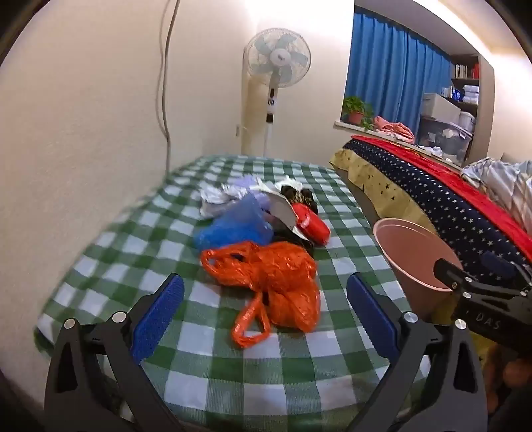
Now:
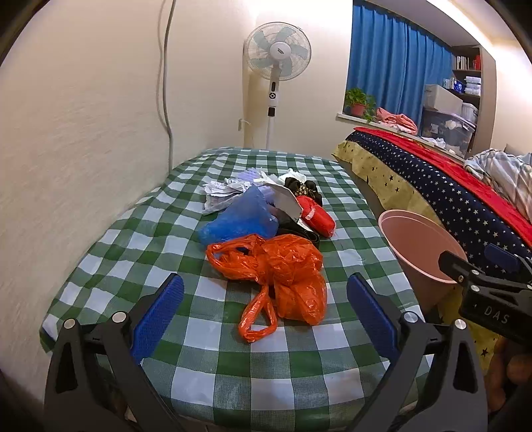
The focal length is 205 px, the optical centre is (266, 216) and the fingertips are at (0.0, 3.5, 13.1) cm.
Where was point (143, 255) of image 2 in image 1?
[139, 258]
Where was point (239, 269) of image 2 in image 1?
[233, 275]
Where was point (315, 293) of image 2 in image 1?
[308, 301]
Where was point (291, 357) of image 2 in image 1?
[284, 363]
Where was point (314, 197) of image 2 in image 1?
[310, 205]
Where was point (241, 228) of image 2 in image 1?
[237, 234]
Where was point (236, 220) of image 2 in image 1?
[232, 226]
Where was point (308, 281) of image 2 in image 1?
[302, 289]
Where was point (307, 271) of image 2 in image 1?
[301, 279]
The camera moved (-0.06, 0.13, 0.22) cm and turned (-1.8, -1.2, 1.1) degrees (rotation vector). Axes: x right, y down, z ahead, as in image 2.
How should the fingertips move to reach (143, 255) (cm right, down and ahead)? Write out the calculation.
In image 1: (139, 258)
Lens distortion: too large to triangulate
Depth by eye ≈ 22.5 cm
Right of the camera ≈ -15.6 cm
Down from the camera ≈ 4.9 cm
Offset = (right, down, depth) − fingertips = (-15.6, 4.9, 22.5) − (0.0, 3.5, 13.1) = (-15.6, 1.4, 9.4) cm
Between the fingers? no
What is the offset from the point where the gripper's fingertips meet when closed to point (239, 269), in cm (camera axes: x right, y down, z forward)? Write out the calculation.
In image 1: (233, 275)
Lens distortion: small
Without the rotation = (233, 275) rotated by (1.8, 1.2, -1.1) degrees = (239, 268)
Parallax in y = 268 − 269 = -1 px, too small to triangulate
Depth by eye ≈ 20.7 cm
Right of the camera = (x − centre x) × depth ÷ focal length = (239 − 266) × 20.7 ÷ 205 = -2.7 cm
Down from the camera = (y − centre y) × depth ÷ focal length = (269 − 216) × 20.7 ÷ 205 = 5.4 cm
Offset = (right, down, depth) − fingertips = (-2.7, 5.4, 20.7) − (0.0, 3.5, 13.1) = (-2.7, 1.9, 7.6) cm
Between the fingers? no
